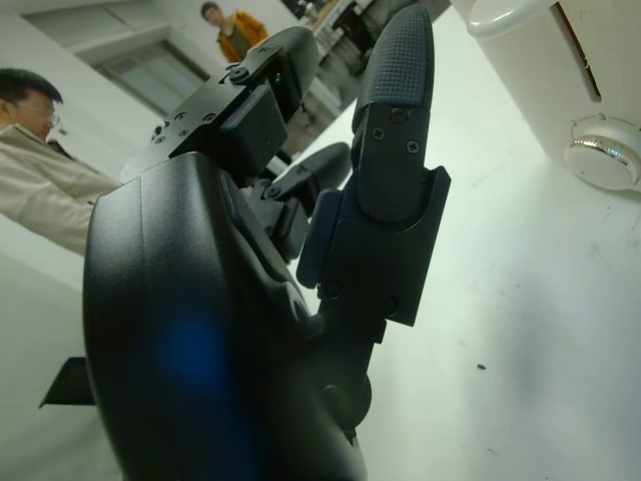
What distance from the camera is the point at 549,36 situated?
0.295 feet

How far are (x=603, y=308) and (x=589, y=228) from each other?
0.120 ft

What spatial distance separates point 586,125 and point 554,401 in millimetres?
103

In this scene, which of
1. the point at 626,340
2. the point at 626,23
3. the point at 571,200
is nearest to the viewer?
the point at 626,23

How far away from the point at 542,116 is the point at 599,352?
9.4cm

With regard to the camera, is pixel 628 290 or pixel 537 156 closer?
pixel 628 290

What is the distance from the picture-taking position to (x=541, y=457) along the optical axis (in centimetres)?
10.5

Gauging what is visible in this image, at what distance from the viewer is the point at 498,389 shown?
12.8 centimetres

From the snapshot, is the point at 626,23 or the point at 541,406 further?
the point at 541,406

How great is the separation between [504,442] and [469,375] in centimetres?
2.9

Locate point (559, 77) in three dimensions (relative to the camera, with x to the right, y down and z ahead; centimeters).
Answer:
(8.4, -5.3, 10.0)

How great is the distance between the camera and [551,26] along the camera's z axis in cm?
8.7

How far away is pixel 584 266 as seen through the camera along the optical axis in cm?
12.4

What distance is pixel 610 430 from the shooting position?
9.4cm

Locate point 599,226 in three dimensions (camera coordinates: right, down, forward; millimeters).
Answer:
(124, -3, 126)

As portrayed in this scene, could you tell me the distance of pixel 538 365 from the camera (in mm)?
121

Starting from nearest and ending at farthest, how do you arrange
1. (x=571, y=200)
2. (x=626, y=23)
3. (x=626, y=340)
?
(x=626, y=23)
(x=626, y=340)
(x=571, y=200)

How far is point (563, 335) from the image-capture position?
0.119 metres

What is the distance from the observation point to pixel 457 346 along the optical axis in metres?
0.154

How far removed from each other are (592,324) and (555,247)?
1.52 inches

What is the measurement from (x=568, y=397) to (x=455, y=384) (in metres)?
0.047

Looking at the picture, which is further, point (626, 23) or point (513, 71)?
point (513, 71)

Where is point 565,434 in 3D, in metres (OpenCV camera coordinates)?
(0.090, 0.072, 0.103)
